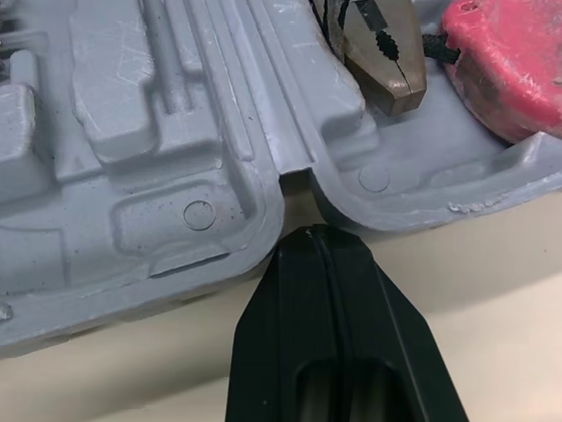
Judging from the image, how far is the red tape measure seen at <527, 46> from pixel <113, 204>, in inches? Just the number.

4.4

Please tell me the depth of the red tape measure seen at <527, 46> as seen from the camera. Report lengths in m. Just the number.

0.100

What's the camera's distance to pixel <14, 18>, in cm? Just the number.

11.8

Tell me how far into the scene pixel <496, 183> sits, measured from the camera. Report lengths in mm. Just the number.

90

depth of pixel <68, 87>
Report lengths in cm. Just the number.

10.7

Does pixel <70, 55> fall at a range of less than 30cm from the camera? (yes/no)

yes

